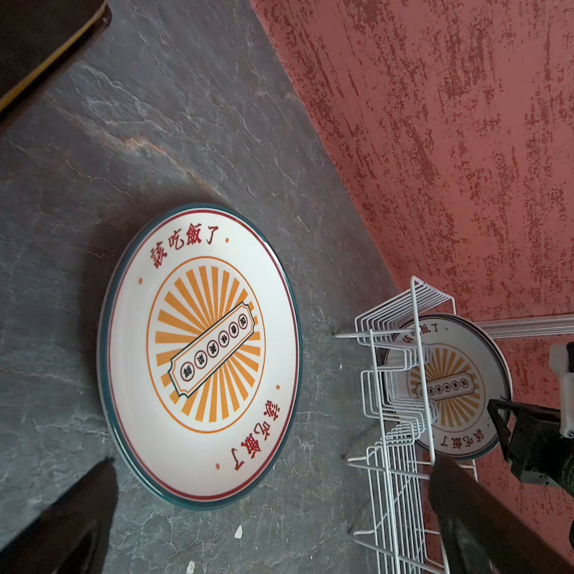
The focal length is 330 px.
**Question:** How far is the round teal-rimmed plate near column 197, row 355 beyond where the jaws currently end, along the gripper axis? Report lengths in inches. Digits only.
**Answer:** 5.3

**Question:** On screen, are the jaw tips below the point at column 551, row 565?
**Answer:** No.

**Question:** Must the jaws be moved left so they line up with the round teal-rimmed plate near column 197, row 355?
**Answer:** Yes.

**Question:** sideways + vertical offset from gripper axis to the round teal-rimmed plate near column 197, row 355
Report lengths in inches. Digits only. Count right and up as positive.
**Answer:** [-2.1, -2.4]

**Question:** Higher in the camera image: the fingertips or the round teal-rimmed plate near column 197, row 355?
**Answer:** The round teal-rimmed plate near column 197, row 355.

